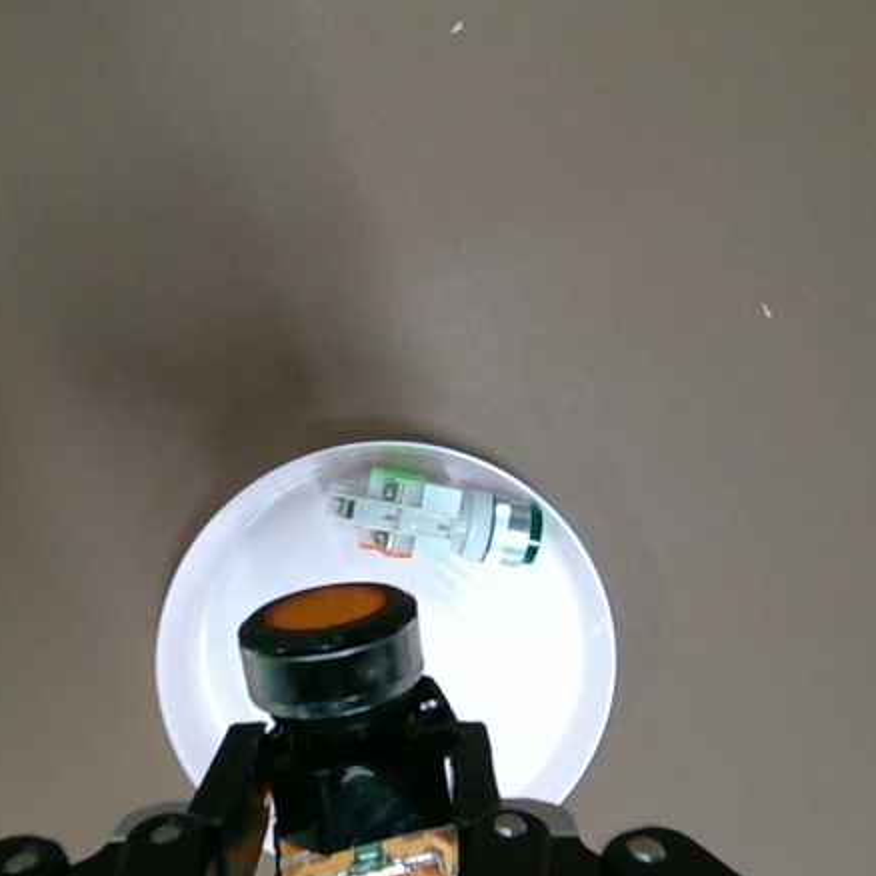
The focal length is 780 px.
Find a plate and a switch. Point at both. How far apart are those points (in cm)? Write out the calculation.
Plate: at (553, 669), depth ~ 32.2 cm
Switch: at (333, 649), depth ~ 14.2 cm
Offset in the image plane ~ 8.8 cm
Depth offset = 32.2 - 14.2 = 18.0 cm
Distance = sqrt(offset in the image plane**2 + depth offset**2) = sqrt(8.8**2 + 18.0**2) = 20.0 cm
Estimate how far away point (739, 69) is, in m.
0.303
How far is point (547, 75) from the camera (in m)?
0.301
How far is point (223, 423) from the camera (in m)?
0.313
